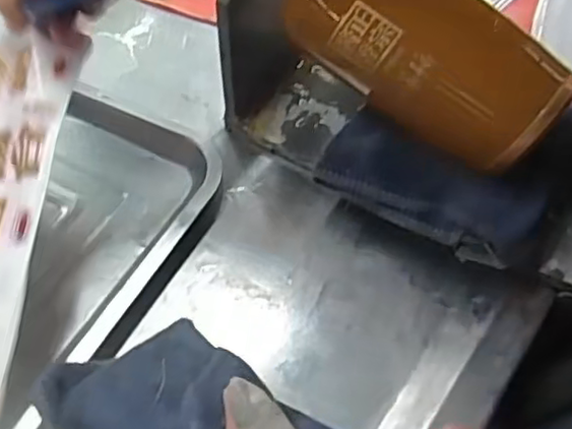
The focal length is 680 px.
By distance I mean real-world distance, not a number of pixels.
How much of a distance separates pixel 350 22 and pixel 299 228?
13.9 centimetres

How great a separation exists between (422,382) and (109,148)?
0.267 meters

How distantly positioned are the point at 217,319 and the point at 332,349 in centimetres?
6.9

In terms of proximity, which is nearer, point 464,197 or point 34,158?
point 34,158

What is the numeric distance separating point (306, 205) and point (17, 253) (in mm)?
196

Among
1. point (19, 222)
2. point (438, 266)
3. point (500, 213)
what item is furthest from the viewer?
point (438, 266)

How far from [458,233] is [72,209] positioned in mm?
251

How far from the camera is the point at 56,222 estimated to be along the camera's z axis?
454mm

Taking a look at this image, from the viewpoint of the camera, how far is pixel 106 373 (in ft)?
1.183

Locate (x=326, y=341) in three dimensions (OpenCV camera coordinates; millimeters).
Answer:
(22, 74, 411)

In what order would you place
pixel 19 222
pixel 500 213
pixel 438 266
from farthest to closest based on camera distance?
1. pixel 438 266
2. pixel 500 213
3. pixel 19 222

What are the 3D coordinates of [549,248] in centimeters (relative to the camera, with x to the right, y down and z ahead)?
(15.4, 1.9, 43.6)

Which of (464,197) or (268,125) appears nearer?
(464,197)

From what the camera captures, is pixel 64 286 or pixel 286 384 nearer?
pixel 286 384

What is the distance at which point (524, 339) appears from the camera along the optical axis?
0.417 m

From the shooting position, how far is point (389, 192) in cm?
42.1

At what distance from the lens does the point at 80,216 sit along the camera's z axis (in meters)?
0.457

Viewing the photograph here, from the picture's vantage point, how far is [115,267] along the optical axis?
0.430m

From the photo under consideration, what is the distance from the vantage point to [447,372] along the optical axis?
15.90 inches

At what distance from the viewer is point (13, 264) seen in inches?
13.99

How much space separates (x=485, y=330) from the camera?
42.0cm

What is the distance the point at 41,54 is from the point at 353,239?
0.749ft

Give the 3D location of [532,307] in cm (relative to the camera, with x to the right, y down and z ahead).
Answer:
(14.2, 5.4, 42.8)
